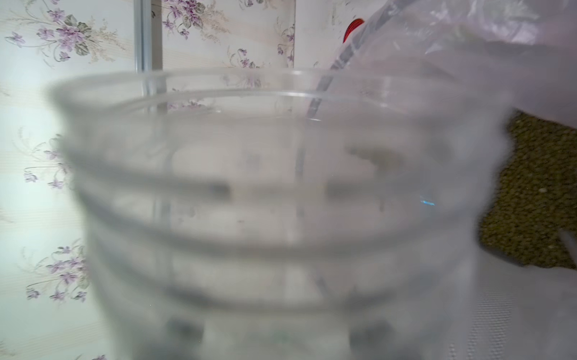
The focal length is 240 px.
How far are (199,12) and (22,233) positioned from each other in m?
0.58

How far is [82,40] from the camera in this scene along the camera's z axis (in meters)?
0.46

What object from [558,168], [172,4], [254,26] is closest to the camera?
[558,168]

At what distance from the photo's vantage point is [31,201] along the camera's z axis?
43.8 cm

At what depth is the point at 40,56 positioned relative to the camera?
432 millimetres

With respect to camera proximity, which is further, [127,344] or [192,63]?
[192,63]

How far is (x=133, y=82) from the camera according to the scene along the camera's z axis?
491 mm

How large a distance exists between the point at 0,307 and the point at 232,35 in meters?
0.72

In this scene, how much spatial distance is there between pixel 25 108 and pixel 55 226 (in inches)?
8.48

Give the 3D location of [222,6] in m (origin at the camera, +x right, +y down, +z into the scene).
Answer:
(-0.169, -0.417, 0.608)

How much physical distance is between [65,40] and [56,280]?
0.45m

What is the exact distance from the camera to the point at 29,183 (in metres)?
0.43

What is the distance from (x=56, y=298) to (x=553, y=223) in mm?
794

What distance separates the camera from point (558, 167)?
0.27m

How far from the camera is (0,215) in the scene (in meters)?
0.42

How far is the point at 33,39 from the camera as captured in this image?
42.5 centimetres

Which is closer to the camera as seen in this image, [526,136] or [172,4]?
[526,136]

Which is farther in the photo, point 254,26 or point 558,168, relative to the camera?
point 254,26

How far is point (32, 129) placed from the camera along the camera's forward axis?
0.43 m

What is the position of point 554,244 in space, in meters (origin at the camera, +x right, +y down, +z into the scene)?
(0.290, 0.066, 0.279)

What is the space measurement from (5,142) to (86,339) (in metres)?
0.40

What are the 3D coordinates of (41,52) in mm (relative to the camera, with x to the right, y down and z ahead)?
(-467, -225, 433)

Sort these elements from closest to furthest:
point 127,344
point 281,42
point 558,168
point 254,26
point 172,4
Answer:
point 127,344 < point 558,168 < point 172,4 < point 254,26 < point 281,42
